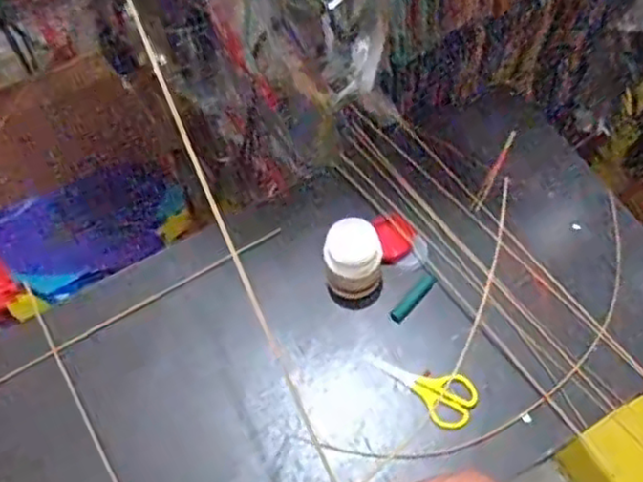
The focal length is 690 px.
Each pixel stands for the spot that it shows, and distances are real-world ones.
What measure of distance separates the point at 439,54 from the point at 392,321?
41.9 centimetres

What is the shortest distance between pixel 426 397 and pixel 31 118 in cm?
108.3

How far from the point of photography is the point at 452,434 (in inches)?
25.84

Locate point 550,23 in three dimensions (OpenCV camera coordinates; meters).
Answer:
(0.342, -0.325, 1.018)

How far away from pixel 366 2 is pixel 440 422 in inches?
19.10

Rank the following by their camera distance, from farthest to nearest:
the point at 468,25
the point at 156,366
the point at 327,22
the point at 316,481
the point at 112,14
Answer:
the point at 112,14 > the point at 468,25 > the point at 327,22 > the point at 156,366 > the point at 316,481

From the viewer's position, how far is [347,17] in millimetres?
814

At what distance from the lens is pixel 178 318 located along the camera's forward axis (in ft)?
2.391

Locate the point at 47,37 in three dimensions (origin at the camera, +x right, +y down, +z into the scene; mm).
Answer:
(-582, -432, 1506)

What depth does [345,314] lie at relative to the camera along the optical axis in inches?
28.15

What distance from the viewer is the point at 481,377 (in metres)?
0.677

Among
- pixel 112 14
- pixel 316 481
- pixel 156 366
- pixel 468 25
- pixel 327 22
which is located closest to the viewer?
pixel 316 481

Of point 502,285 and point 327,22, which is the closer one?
point 502,285

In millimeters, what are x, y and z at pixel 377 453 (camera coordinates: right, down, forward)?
(54, 205, 652)

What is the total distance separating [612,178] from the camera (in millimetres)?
1431

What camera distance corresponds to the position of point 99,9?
5.042 ft

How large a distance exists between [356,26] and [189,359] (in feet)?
1.432

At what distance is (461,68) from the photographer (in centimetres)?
98.2

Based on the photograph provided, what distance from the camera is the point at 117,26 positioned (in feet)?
5.118

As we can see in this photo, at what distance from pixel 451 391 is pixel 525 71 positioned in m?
0.597

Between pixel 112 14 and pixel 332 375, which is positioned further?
pixel 112 14

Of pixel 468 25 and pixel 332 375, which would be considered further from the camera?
pixel 468 25

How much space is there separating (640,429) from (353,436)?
97.0 cm
